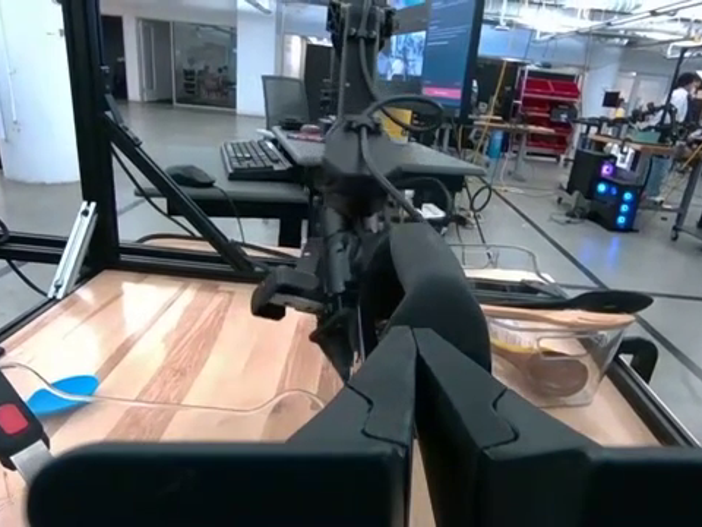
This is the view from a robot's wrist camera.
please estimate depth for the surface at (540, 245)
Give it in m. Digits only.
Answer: 3.981
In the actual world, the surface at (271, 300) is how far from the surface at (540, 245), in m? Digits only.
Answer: 3.986
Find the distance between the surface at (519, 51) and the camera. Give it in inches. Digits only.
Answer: 199.5
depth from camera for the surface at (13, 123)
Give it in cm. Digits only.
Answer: 371.3
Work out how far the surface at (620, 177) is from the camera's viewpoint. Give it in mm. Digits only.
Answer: 4671
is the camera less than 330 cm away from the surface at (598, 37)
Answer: No
